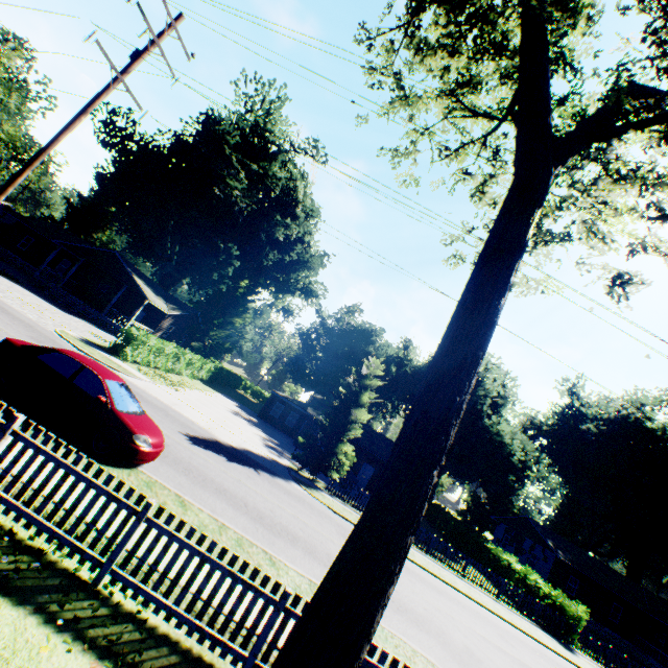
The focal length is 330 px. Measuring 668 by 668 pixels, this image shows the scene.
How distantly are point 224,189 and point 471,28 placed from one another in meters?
31.1

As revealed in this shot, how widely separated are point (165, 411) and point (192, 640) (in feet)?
42.1

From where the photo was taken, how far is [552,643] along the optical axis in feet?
58.9

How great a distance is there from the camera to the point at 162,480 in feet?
30.5

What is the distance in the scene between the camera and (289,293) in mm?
51531

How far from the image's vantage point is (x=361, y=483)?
32.8m

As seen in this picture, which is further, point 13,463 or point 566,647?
point 566,647

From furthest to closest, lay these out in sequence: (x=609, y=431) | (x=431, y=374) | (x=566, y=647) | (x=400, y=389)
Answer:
(x=609, y=431) > (x=400, y=389) > (x=566, y=647) > (x=431, y=374)

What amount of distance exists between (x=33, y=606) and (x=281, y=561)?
18.8ft

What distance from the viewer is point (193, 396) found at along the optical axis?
25562 millimetres

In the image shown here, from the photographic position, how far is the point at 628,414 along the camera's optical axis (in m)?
55.9

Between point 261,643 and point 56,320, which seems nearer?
point 261,643

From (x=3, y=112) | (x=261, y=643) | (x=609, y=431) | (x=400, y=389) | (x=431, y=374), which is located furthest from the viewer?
(x=3, y=112)

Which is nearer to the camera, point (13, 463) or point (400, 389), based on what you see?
point (13, 463)

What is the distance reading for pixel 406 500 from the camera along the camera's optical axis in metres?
3.38

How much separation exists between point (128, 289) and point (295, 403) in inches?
883

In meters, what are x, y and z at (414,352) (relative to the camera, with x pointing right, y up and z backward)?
(11.69, -2.64, -48.28)

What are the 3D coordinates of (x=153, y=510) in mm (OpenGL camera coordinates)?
(-3978, -3909, -7379)

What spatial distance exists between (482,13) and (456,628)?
63.2 feet

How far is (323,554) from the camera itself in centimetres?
1104

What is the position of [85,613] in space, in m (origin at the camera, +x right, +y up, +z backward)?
(-3.27, -3.66, -4.38)

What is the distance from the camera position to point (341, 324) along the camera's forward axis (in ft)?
206

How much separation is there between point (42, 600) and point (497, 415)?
1908 inches
